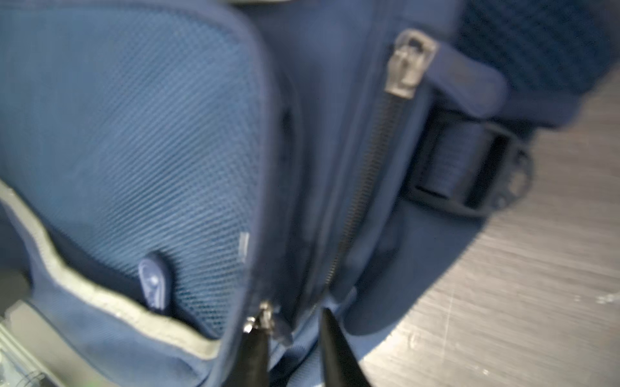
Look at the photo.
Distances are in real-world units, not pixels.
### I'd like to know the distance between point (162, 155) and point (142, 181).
1.5cm.

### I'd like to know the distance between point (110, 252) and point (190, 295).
4.7cm.

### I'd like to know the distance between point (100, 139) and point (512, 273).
20.8cm.

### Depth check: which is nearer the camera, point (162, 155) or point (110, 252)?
Point (162, 155).

